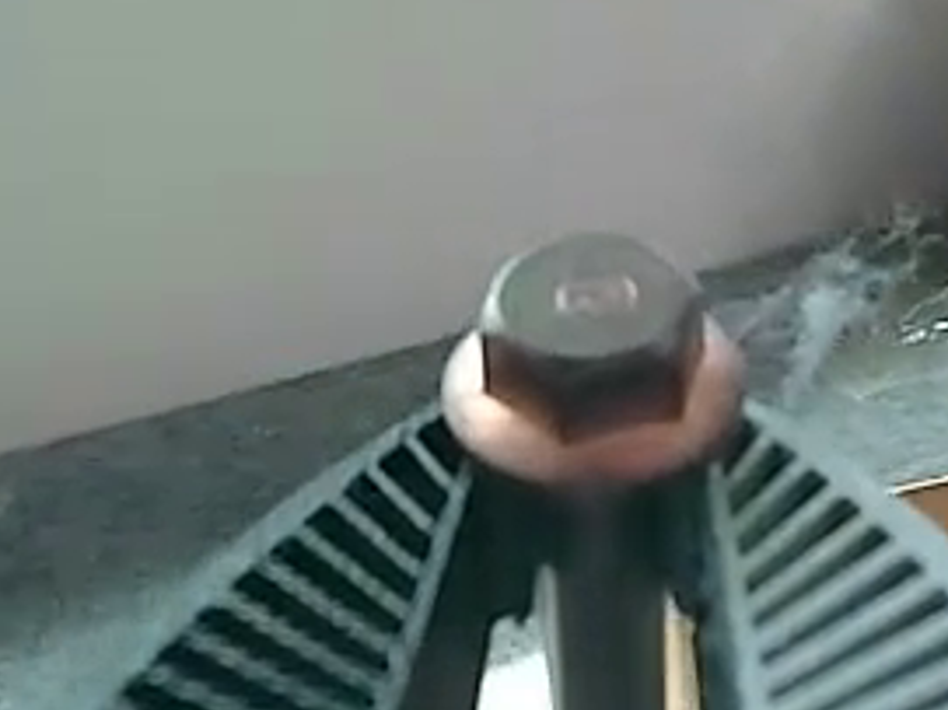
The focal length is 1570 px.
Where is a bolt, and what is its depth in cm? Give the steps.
Position in the image: (589, 327)
Edge pixels: (483, 348), (702, 322)
Span in pixels = √((702 − 483)² + (348 − 322)²) = 221 px
Real span ≈ 1.6 cm
Depth = focal length × real span / span in pixels = 1570 × 1.6 / 221 = 11.4 cm
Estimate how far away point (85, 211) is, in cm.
50.5
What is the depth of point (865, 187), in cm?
69.9
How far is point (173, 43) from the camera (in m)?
0.503
